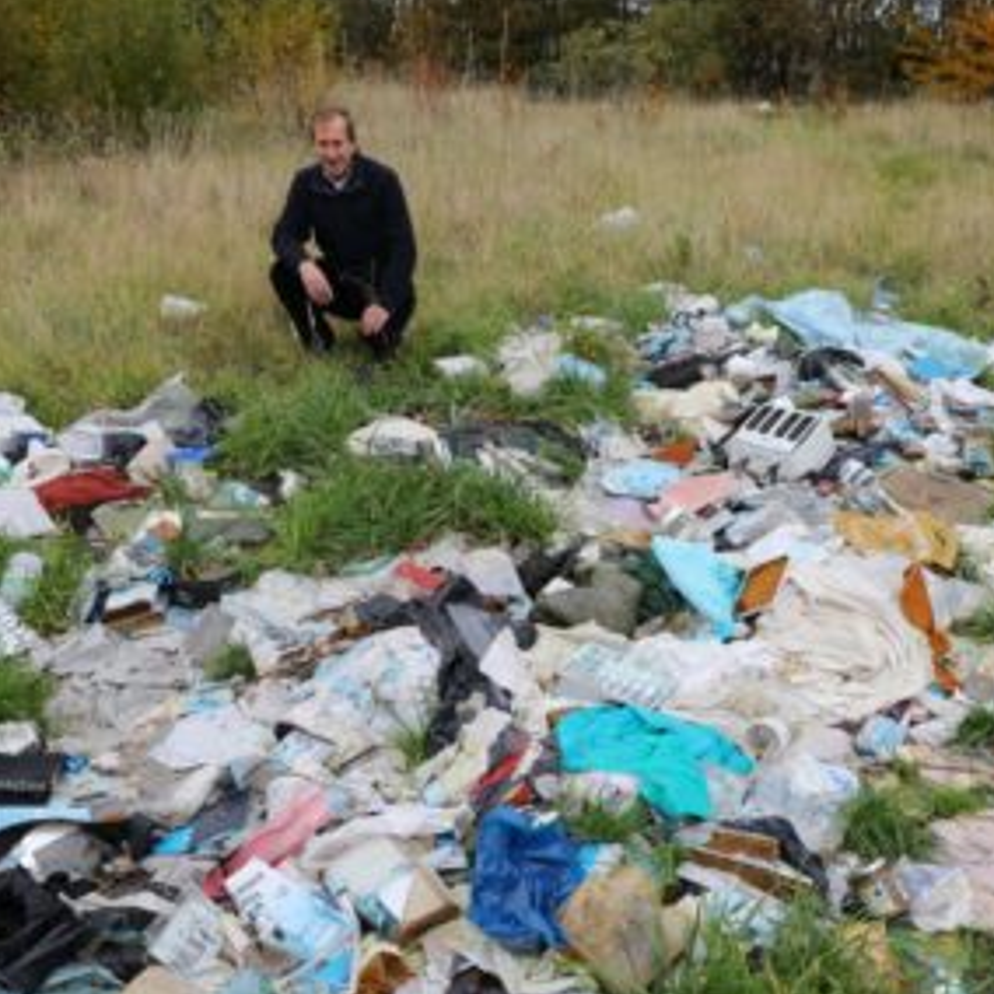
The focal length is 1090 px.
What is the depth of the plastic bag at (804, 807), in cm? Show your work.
Edges: (754, 777), (847, 819)
Physical size ≈ 25.0 cm
Size in the image = √((847 - 754)² + (819 - 777)²) = 102 px
Distance from the camera = focal length · physical size / size in the image = 1090 · 25.0 / 102 = 267.2 cm
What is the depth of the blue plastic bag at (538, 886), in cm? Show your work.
Edges: (554, 818), (504, 948)
Physical size ≈ 29.4 cm
Size in the image = √((554 - 504)² + (948 - 818)²) = 139 px
Distance from the camera = focal length · physical size / size in the image = 1090 · 29.4 / 139 = 230.5 cm
